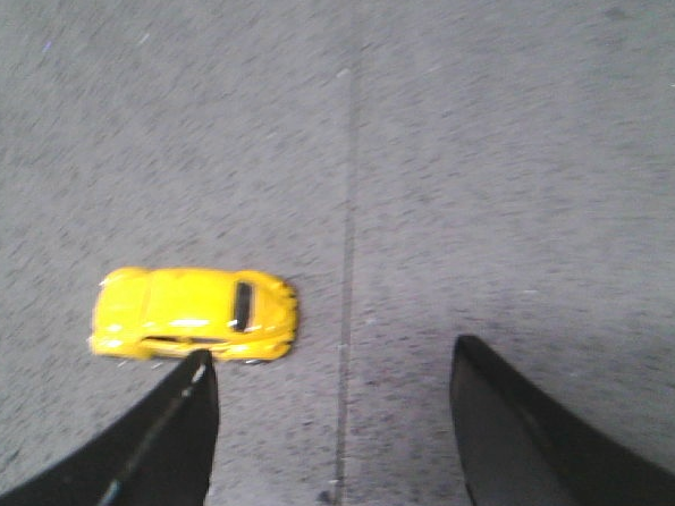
Prompt: distance from camera to the surface at <636, 190>?
a: 31.1 cm b: 17.4 cm c: 9.7 cm d: 55.7 cm
Response: a: 31.1 cm

Prompt: Next, the distance between the surface at <39, 454> and the surface at <200, 70>.
a: 188.7 cm b: 49.2 cm c: 25.1 cm d: 96.4 cm
Response: c: 25.1 cm

Prompt: The surface at <200, 65> — depth?
a: 38.2 cm b: 21.1 cm c: 11.7 cm
Response: a: 38.2 cm

Prompt: Could you estimate how far the surface at <39, 454> is from the camera?
a: 7.3 cm b: 28.6 cm c: 14.4 cm
Response: b: 28.6 cm

Prompt: Along the camera's optical axis, how much farther is the surface at <200, 70> than the surface at <387, 195>?
a: 2.6 cm b: 5.4 cm
Response: b: 5.4 cm

Prompt: I'd like the distance from the camera to the surface at <599, 193>.
a: 31.2 cm b: 52.8 cm
Response: a: 31.2 cm

Prompt: Give an estimate of the distance between the surface at <411, 136> and the surface at <636, 190>.
a: 25.8 cm b: 12.8 cm c: 51.8 cm
Response: b: 12.8 cm

